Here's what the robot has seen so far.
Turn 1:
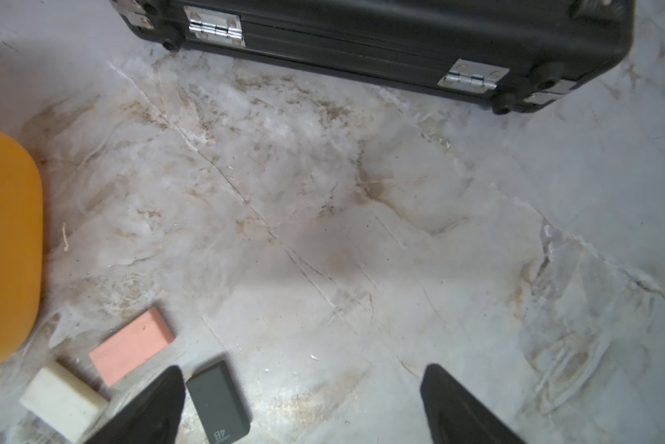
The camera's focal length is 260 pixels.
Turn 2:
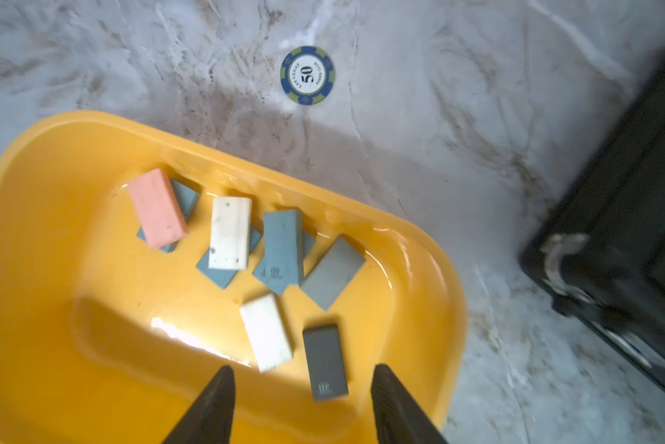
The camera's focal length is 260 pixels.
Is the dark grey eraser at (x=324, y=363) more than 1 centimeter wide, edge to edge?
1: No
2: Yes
2
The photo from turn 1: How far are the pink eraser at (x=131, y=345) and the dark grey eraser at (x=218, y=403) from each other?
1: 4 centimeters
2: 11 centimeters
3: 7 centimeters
3
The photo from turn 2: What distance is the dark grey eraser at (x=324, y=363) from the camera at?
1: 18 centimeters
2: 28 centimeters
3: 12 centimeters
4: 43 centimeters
1
